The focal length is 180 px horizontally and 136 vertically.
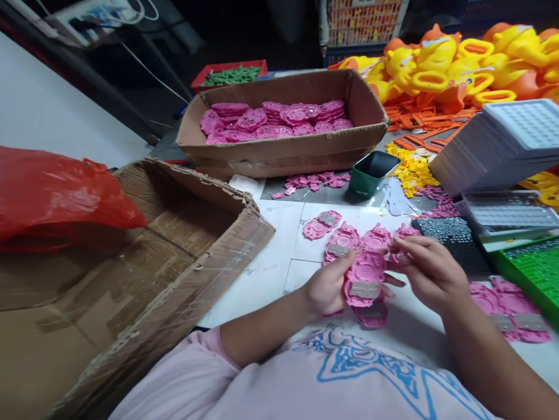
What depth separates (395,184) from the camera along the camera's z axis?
0.403 meters

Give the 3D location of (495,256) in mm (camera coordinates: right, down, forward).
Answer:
(367, 105, 275)

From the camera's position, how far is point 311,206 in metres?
0.423

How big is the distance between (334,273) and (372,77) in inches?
31.74

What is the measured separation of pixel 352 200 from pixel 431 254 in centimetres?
24.1

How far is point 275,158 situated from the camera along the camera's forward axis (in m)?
0.398

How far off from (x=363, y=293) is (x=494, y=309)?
22.9 centimetres

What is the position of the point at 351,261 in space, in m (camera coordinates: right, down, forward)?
(0.092, 0.085, 0.224)

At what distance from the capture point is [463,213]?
328mm

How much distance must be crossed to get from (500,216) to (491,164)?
13.3 cm

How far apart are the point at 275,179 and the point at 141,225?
0.307 m

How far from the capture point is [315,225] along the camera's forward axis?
1.284ft

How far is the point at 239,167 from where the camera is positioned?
428 millimetres

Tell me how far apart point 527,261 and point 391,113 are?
0.546 metres

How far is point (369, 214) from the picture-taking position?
0.381 metres

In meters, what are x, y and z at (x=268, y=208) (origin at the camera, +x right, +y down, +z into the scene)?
(-0.025, -0.004, 0.446)

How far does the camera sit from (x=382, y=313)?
0.277 m

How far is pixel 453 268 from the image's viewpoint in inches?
7.08
